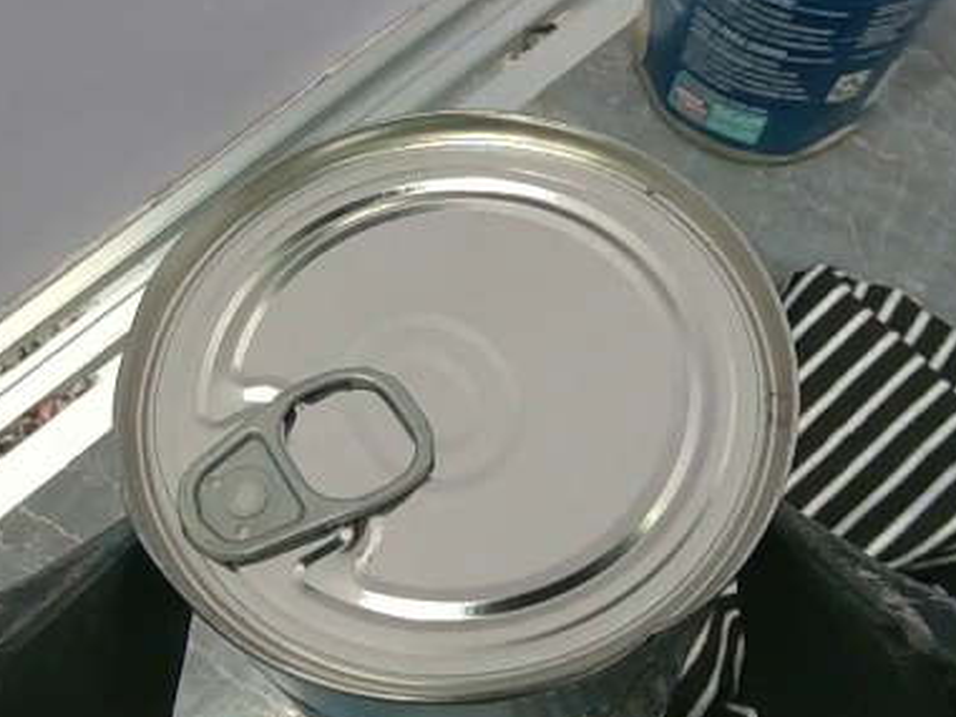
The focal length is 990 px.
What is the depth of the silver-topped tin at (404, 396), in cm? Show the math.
Physical size ≈ 8.0 cm
Opposite edges: (167, 260), (725, 580)
Size in pixels = sqrt((725 - 167)^2 + (580 - 260)^2) = 643 px
Distance = focal length * physical size / size in pixels = 990 * 8.0 / 643 = 12.3 cm
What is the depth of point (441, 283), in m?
0.125
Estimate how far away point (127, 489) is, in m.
0.114
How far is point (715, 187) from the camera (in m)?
0.319
